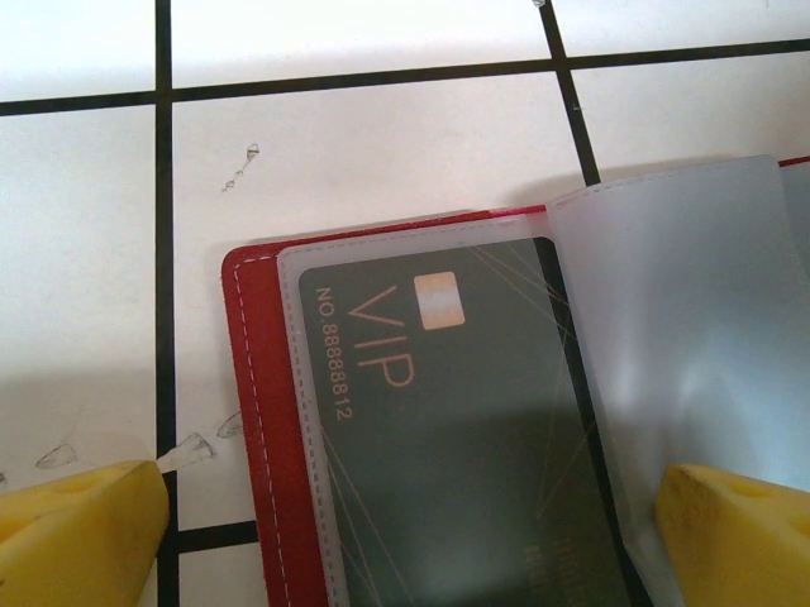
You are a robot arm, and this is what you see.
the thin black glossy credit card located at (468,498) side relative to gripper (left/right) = right
